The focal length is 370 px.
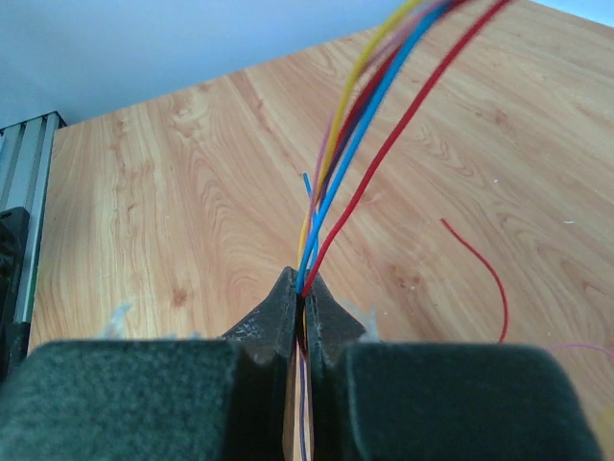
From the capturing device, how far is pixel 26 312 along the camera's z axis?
29.9 cm

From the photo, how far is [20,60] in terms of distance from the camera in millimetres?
475

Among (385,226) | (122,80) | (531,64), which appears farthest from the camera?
(122,80)

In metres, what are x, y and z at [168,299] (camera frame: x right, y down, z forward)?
(-0.105, 0.055, 0.286)

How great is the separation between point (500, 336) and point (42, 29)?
1.942 feet

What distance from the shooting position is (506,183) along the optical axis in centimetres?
31.7

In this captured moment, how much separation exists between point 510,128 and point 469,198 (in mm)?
113

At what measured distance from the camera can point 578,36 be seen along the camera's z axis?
0.467 m

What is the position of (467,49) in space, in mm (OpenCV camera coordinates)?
(215, -235, 486)

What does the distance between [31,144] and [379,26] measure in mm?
517

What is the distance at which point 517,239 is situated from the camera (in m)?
0.278

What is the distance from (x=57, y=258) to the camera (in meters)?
0.332

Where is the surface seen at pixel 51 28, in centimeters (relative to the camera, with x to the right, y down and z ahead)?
(-31.5, -24.9, 46.0)

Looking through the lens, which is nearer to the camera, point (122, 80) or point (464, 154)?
point (464, 154)

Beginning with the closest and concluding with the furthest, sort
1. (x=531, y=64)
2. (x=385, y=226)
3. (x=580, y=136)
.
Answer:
(x=385, y=226), (x=580, y=136), (x=531, y=64)

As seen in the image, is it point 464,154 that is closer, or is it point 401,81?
point 464,154

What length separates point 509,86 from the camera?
414 mm

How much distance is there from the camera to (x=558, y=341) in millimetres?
225

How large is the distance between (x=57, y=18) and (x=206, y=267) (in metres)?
0.398

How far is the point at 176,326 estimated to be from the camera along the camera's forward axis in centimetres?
27.0

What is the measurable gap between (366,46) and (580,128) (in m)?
0.265

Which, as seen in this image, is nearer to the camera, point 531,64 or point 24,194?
point 24,194
